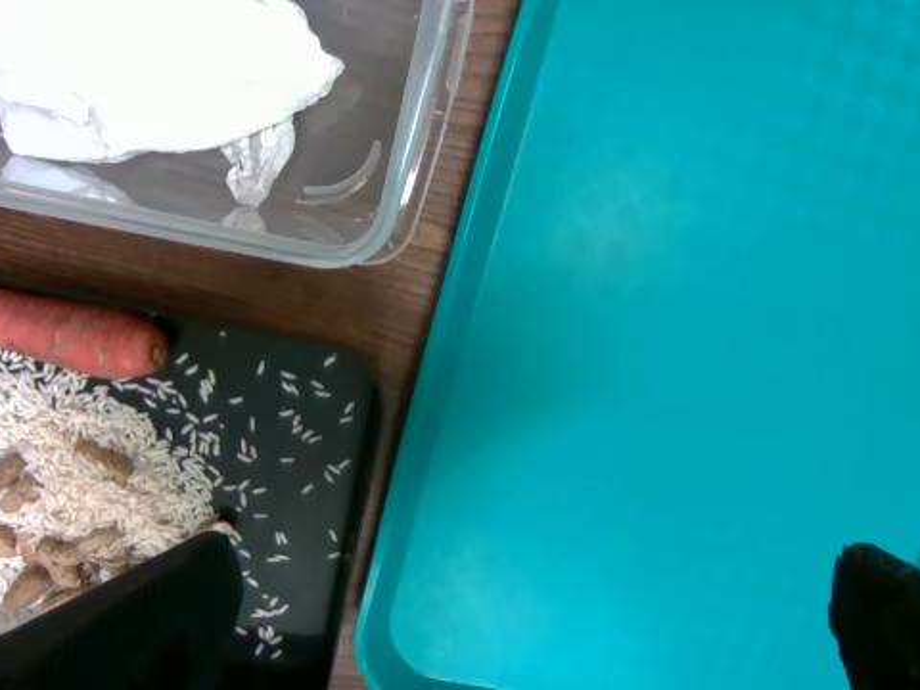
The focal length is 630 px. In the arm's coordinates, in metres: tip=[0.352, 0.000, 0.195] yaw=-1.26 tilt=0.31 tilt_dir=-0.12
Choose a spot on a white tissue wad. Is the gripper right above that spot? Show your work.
White tissue wad: pixel (112, 79)
Where the gripper would land: (481, 343)
Offset right in the image ≈ -0.130 m
Offset up in the image ≈ 0.104 m
Image right, in the arm's axes = (cos(yaw), sin(yaw)) = (cos(-1.26), sin(-1.26)) = (0.306, -0.952)
Image up, in the arm's axes = (-sin(yaw), cos(yaw)) = (0.952, 0.306)
Move = offset right · image right + offset up · image up = -0.130 · (0.306, -0.952) + 0.104 · (0.952, 0.306) = (0.059, 0.156) m
New position = tip + move = (0.352, 0.000) + (0.059, 0.156) = (0.411, 0.156) m
Length of the move = √(0.059² + 0.156²) = 0.167 m
Lined up (within 0.02 m)? 0.167 ≥ 0.02, so no
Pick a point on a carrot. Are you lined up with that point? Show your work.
Carrot: pixel (96, 342)
Where the gripper would land: (481, 343)
Offset right in the image ≈ -0.153 m
Offset up in the image ≈ 0.007 m
Image right, in the arm's axes = (cos(yaw), sin(yaw)) = (cos(-1.26), sin(-1.26)) = (0.306, -0.952)
Image up, in the arm's axes = (-sin(yaw), cos(yaw)) = (0.952, 0.306)
Move = offset right · image right + offset up · image up = -0.153 · (0.306, -0.952) + 0.007 · (0.952, 0.306) = (-0.040, 0.148) m
New position = tip + move = (0.352, 0.000) + (-0.040, 0.148) = (0.312, 0.148) m
Length of the move = √((-0.040)² + 0.148²) = 0.153 m
Lined up (within 0.02 m)? 0.153 ≥ 0.02, so no
